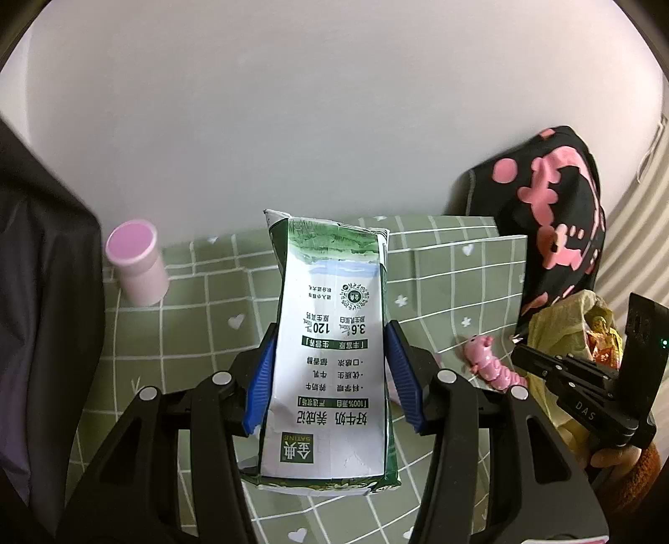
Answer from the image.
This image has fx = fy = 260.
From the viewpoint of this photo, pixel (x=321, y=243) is 13.7 centimetres away.
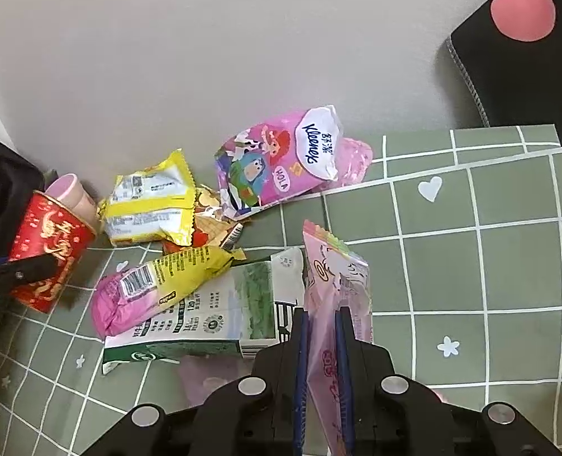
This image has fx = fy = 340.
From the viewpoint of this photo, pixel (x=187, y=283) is 22.0 centimetres away.
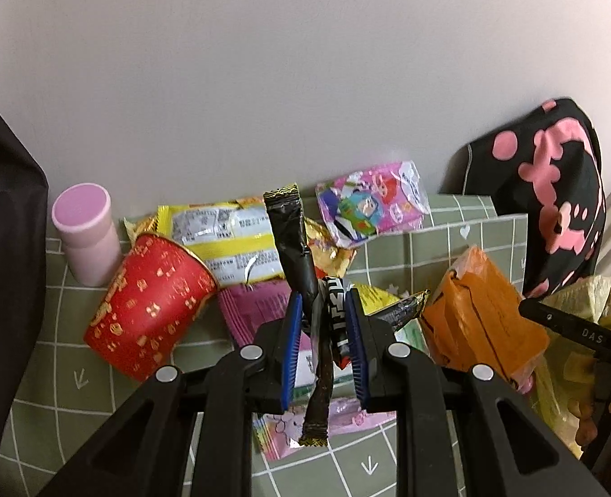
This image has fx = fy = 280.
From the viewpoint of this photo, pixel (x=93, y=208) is 15.0 centimetres away.
